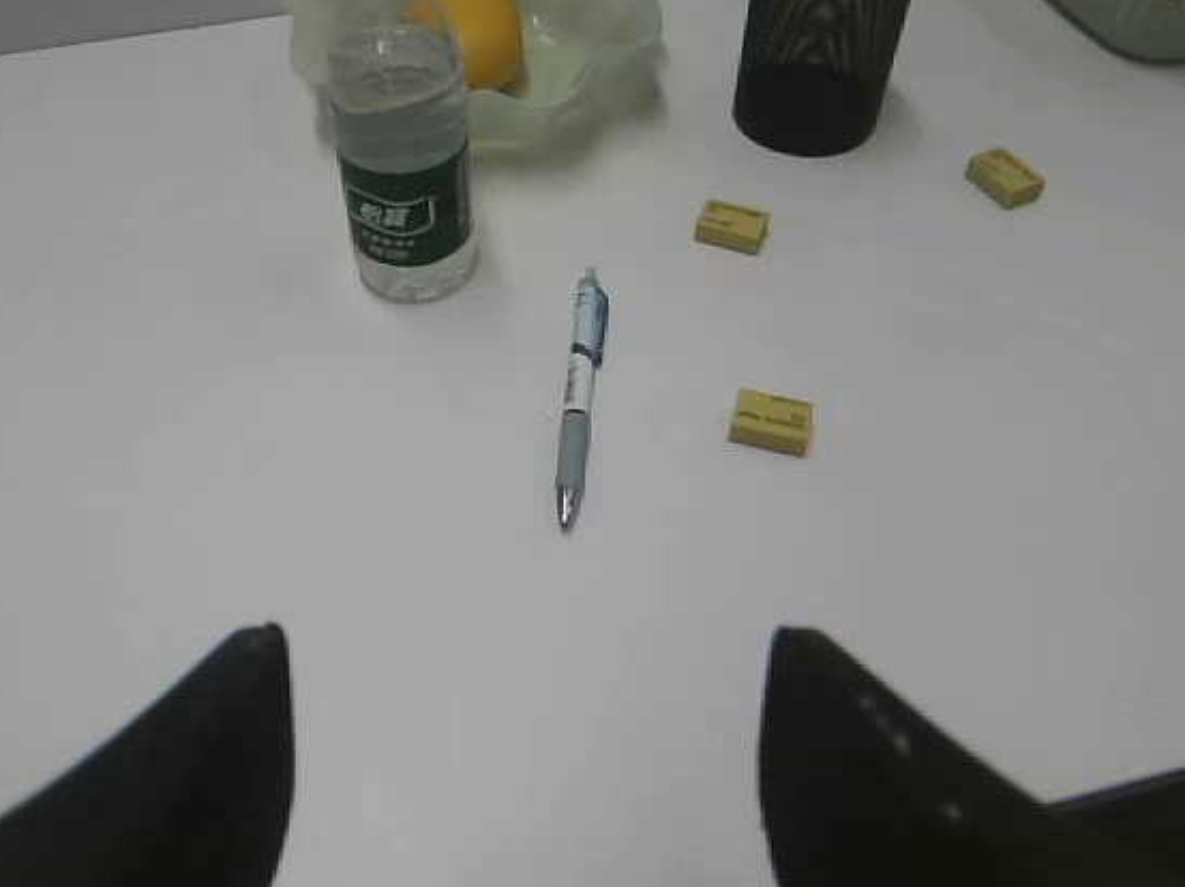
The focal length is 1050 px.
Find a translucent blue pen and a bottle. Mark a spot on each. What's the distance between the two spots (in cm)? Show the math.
Translucent blue pen: pixel (592, 303), depth ≈ 48.9 cm
Bottle: pixel (397, 71), depth ≈ 41.5 cm
Offset in the image plane ≈ 11.7 cm
Depth offset = 48.9 - 41.5 = 7.4 cm
Distance = sqrt(offset in the image plane^2 + depth offset^2) = sqrt(11.7^2 + 7.4^2) = 13.8 cm
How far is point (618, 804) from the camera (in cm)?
35.1
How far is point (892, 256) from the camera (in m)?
0.516
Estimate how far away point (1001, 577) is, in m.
0.401
